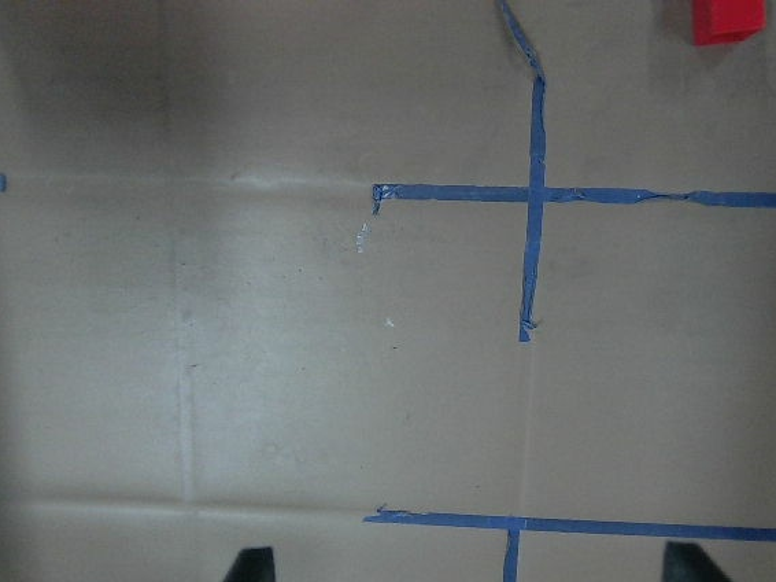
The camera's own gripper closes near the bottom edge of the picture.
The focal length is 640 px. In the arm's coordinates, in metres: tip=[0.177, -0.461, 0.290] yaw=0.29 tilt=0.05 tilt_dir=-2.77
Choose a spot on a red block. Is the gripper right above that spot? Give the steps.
Red block: pixel (721, 21)
Going straight down, the gripper lands at: (456, 361)
Offset right in the picture ≈ 0.160 m
Offset up in the picture ≈ 0.211 m
Picture right, in the arm's axes = (cos(yaw), sin(yaw)) = (cos(0.29), sin(0.29)) = (0.958, 0.286)
Picture up, in the arm's axes = (-sin(yaw), cos(yaw)) = (-0.286, 0.958)
Move = offset right · picture right + offset up · picture up = 0.160 · (0.958, 0.286) + 0.211 · (-0.286, 0.958) = (0.093, 0.248) m
Target = tip + move = (0.177, -0.461) + (0.093, 0.248) = (0.270, -0.213) m
Length of the move = √(0.093² + 0.248²) = 0.265 m
Lined up (within 0.02 m)? 0.265 ≥ 0.02, so no
